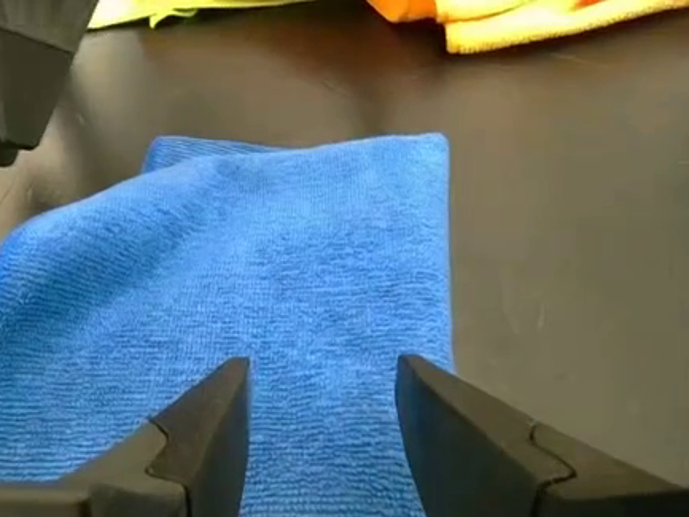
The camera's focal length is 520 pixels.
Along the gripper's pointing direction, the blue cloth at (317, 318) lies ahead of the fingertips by 0.05 metres.
